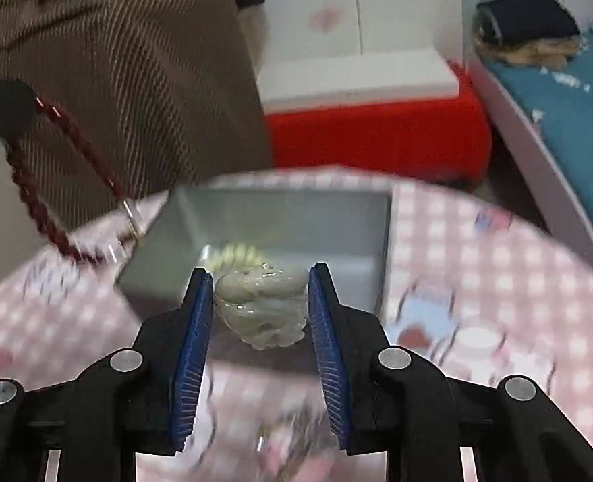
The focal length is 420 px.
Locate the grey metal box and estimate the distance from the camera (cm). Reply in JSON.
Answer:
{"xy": [298, 227], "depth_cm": 28.3}

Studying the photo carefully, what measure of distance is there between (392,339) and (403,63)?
124.6cm

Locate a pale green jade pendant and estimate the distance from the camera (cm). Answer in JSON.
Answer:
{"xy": [261, 308], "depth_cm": 13.6}

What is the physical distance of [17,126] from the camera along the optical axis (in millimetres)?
111

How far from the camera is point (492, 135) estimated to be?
1.274 metres

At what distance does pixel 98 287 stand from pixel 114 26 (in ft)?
1.746

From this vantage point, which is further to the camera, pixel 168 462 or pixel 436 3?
pixel 436 3

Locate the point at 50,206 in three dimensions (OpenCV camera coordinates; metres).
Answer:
(-0.663, -0.076, 0.993)

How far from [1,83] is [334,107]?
1.165 metres

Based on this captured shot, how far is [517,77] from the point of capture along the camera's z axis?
1023 millimetres

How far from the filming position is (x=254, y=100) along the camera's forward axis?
111.9 cm

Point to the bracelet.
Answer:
[32, 200]

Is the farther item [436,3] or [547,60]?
[436,3]

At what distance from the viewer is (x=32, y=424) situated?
6.3 centimetres

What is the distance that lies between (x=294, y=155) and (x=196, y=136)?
51.0 centimetres

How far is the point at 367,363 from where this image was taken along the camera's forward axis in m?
0.086

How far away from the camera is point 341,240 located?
0.284 m

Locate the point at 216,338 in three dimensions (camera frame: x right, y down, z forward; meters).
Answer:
(-0.044, 0.055, 0.227)

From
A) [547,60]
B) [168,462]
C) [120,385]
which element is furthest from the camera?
[547,60]

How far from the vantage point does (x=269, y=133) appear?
1.218 meters
